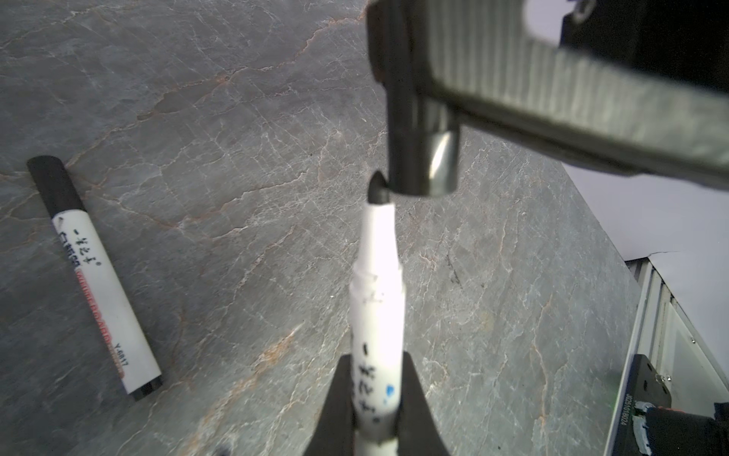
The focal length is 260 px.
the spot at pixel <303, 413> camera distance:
16.9cm.
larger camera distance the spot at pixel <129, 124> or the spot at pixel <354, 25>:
The spot at pixel <354, 25>.
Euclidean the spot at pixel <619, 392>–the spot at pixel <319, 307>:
40.4cm.
